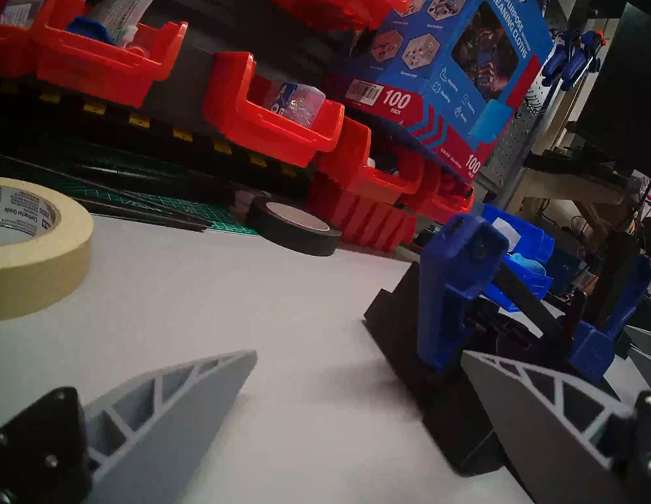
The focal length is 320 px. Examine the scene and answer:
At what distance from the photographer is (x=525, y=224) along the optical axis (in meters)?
0.679

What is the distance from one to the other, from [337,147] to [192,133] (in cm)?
24.8

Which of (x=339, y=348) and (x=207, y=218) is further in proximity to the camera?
(x=207, y=218)

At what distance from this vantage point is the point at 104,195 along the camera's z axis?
0.252 m

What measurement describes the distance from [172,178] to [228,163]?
197mm

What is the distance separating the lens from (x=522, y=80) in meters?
0.369

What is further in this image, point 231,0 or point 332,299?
point 231,0

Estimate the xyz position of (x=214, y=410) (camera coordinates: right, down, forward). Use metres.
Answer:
(-0.033, 0.046, 0.088)

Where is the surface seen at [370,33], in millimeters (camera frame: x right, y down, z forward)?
(53, -275, 375)

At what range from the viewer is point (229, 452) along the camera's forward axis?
4.01 inches

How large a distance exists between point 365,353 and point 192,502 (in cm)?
13.4

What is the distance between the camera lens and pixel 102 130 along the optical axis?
40.4cm

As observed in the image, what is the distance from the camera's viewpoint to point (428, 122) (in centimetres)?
33.0

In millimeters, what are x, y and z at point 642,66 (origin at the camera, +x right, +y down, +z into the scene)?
(667, -416, 483)

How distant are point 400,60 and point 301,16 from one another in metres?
0.145

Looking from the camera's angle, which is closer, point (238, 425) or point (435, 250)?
point (238, 425)

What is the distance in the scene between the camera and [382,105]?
0.337 m

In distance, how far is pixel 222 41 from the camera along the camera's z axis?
37.6 cm

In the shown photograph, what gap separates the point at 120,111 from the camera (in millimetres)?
424

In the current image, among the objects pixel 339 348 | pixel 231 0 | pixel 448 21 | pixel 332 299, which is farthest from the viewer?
pixel 231 0

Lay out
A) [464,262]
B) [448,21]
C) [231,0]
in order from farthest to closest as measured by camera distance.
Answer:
[231,0] > [448,21] > [464,262]

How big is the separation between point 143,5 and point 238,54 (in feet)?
0.286

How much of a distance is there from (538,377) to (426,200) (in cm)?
37.4
